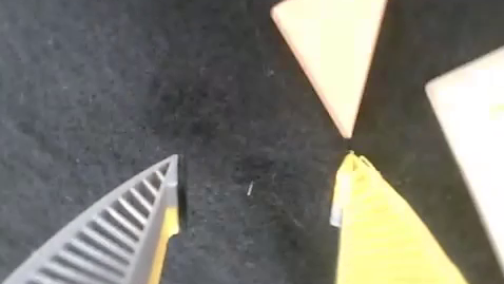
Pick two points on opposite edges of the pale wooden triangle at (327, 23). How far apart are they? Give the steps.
True size ≈ 3.0 cm
Edges: (272, 9), (377, 37)
Apparent size = √((377 - 272)² + (37 - 9)²) = 109 px
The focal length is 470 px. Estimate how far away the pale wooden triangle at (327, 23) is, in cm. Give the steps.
Depth = focal length · true size / apparent size = 470 · 3.0 / 109 = 12.9 cm
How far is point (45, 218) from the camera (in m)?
0.17
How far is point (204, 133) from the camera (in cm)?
14.9
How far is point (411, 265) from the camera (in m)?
0.09
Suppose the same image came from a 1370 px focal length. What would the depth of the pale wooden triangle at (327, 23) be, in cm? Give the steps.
Depth = focal length · true size / apparent size = 1370 · 3.0 / 109 = 37.7 cm
